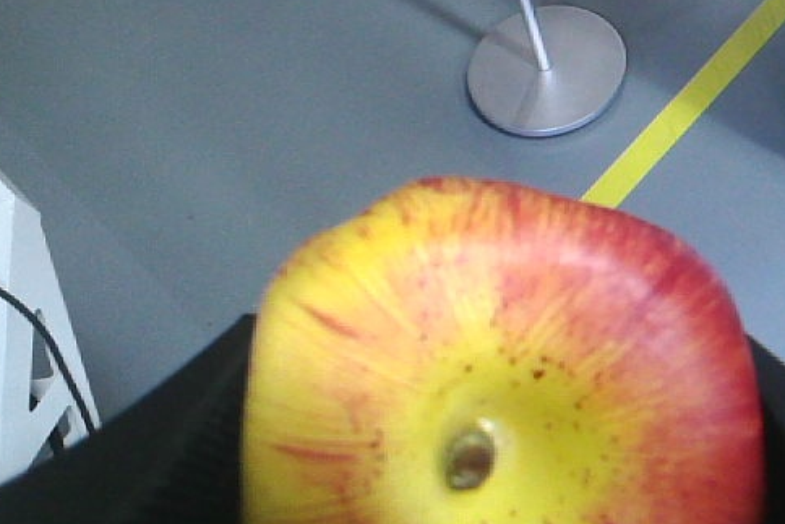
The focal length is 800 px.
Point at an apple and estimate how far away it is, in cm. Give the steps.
Location: (503, 388)
Opposite edges: (248, 384), (754, 384)
Apparent span = 754 - 248 = 506 px
Real span: about 5.9 cm
Depth = focal length * real span / apparent span = 800 * 5.9 / 506 = 9.3 cm
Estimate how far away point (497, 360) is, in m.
0.091
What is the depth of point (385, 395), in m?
0.089
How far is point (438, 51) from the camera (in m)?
1.499
